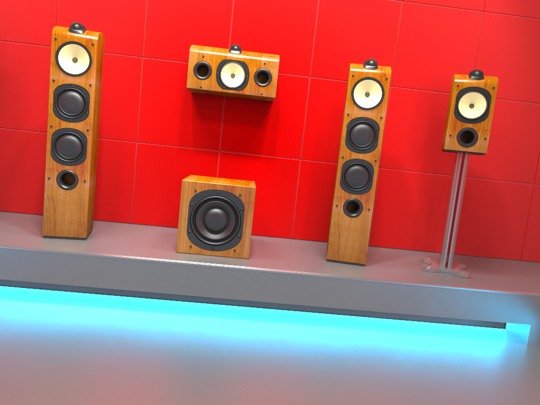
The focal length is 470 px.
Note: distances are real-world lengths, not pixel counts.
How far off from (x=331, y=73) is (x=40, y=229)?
1866 mm

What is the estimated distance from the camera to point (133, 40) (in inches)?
108

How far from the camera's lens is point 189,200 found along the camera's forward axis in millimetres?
2265

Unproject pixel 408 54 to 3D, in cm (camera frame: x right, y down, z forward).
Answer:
(84, -90, 283)

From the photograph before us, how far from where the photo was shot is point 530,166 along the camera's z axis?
9.71ft

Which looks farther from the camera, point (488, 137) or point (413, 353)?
point (488, 137)

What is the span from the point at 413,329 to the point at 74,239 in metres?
1.74

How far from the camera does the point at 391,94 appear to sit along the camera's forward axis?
286cm

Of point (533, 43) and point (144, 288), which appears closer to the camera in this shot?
point (144, 288)

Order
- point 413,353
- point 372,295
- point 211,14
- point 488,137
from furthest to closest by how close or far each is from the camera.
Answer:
point 211,14
point 488,137
point 372,295
point 413,353

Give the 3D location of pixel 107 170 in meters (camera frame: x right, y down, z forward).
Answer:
(-0.98, -0.19, 2.83)

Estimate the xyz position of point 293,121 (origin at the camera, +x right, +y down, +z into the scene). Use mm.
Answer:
(146, -493, 2849)

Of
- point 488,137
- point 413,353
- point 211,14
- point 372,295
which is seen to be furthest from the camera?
point 211,14

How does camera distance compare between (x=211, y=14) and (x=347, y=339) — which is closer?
(x=347, y=339)

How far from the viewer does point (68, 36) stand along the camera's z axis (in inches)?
86.5

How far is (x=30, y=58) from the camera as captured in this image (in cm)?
273

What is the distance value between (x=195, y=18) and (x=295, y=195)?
1.21m

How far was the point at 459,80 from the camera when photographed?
2.35m

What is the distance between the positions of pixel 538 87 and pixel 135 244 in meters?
2.57

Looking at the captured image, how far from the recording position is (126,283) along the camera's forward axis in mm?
2122

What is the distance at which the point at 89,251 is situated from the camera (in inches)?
84.7

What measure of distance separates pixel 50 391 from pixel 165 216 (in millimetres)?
1527

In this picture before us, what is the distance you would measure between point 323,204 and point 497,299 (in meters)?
1.12
